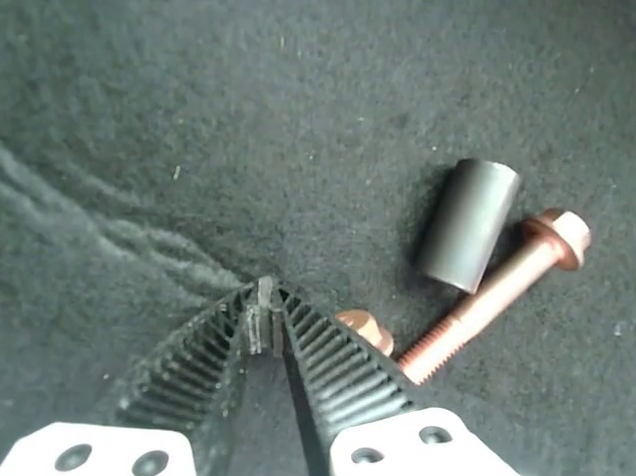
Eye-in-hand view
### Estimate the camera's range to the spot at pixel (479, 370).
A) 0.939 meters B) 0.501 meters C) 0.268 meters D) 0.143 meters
D

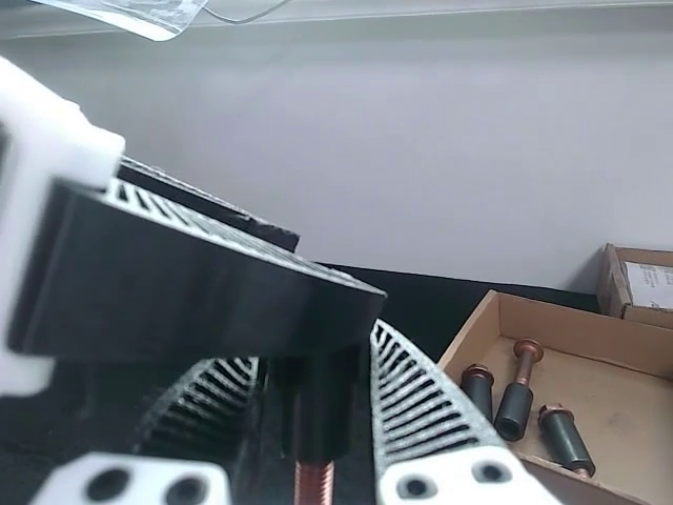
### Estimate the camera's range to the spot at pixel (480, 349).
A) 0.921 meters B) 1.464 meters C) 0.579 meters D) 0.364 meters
D

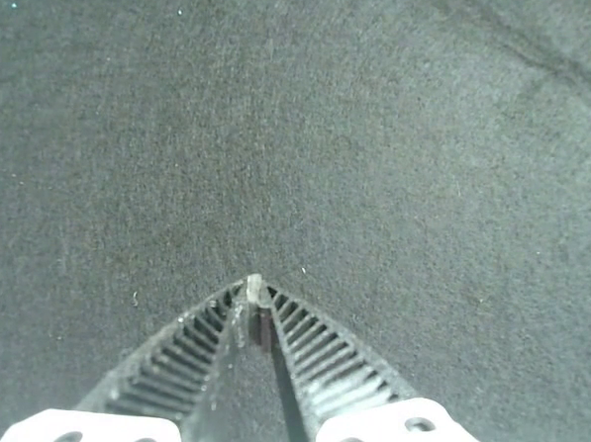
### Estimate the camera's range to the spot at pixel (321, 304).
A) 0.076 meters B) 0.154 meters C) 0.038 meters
B

